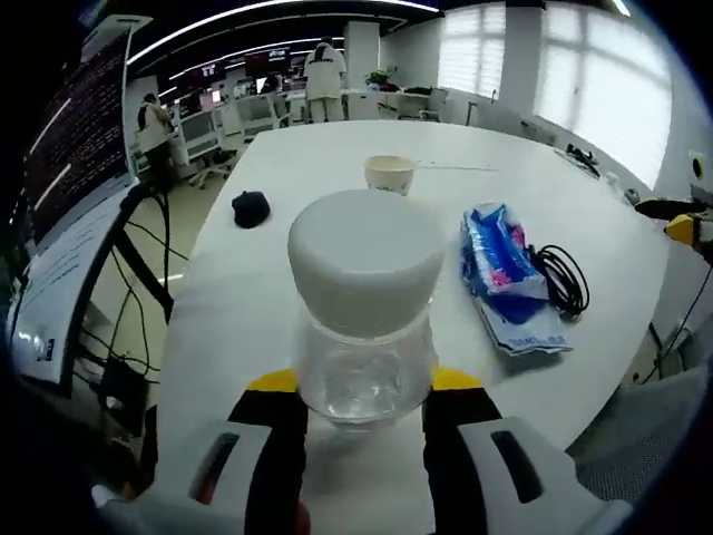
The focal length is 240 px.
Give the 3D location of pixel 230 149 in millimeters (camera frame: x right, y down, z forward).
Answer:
(-1898, -1637, 2639)

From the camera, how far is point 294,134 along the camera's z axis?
76.5 cm

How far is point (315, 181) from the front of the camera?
450 millimetres

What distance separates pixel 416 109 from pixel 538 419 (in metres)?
3.879

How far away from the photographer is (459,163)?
21.90 inches

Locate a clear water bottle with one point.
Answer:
[365, 369]

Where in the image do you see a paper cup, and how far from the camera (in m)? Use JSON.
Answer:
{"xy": [390, 172], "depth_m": 0.294}

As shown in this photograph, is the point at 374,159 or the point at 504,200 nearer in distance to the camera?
the point at 374,159

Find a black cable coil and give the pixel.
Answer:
(564, 281)

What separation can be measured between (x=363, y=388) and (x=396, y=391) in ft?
0.038

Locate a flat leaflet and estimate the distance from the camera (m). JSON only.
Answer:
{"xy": [523, 330], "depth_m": 0.208}

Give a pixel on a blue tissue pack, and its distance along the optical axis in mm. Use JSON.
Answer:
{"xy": [498, 253], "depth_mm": 253}

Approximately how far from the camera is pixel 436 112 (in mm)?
2666

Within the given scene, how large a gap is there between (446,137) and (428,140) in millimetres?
131

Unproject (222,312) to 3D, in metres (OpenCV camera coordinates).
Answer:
(-0.163, 0.054, 0.231)

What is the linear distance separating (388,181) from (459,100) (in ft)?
12.790

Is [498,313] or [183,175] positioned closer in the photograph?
[498,313]

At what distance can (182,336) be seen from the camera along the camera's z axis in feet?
0.670

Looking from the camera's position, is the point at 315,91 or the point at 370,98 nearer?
the point at 315,91

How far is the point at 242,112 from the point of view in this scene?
1.977m

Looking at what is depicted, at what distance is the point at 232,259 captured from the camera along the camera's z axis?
29.2 centimetres

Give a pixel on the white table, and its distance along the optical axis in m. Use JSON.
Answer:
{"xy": [251, 295], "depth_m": 0.250}

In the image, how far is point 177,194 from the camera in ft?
7.009
